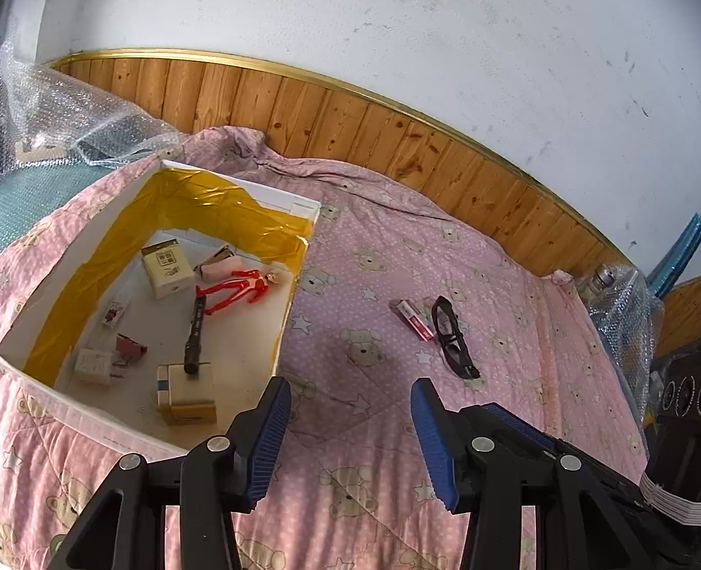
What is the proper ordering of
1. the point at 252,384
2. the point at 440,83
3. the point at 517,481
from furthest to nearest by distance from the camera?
the point at 440,83 → the point at 252,384 → the point at 517,481

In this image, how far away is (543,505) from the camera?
0.057m

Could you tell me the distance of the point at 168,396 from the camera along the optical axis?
217 mm

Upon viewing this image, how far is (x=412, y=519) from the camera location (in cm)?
25.0

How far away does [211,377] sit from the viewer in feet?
0.807

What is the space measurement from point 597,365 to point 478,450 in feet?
2.596

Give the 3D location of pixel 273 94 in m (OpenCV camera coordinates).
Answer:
(-0.157, -0.395, 0.539)

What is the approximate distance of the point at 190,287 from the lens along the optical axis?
35.4 cm

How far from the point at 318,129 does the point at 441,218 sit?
1.100 ft

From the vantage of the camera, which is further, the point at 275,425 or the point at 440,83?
the point at 440,83

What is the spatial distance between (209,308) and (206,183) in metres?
0.156

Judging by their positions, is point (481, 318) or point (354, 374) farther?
point (481, 318)

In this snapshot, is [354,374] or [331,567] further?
[354,374]

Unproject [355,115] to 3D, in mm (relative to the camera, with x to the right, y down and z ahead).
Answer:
(11, -347, 567)

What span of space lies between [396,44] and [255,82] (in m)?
0.290

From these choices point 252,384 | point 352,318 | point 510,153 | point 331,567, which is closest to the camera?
point 331,567

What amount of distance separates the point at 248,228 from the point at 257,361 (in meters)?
0.178

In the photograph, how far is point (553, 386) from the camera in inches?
17.72

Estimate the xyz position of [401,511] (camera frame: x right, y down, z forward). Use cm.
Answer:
(5.4, 23.2, 25.5)

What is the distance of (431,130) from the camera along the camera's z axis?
575mm

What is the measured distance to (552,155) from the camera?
568mm

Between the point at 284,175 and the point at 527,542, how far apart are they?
0.778 metres

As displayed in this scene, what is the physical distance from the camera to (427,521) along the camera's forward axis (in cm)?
25.2
